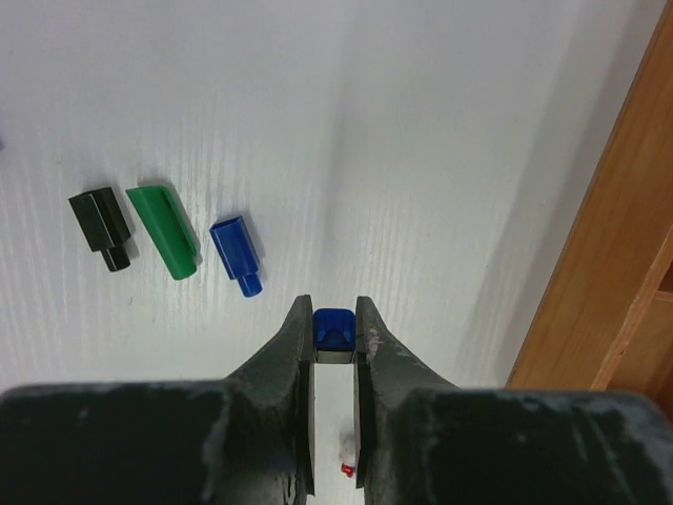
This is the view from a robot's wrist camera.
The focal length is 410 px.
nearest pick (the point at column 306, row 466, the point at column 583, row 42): point at column 306, row 466
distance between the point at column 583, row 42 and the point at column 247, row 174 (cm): 14.6
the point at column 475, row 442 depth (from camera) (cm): 3.1
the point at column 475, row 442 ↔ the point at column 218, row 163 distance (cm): 15.8
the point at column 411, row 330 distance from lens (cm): 20.1
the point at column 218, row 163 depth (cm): 16.7
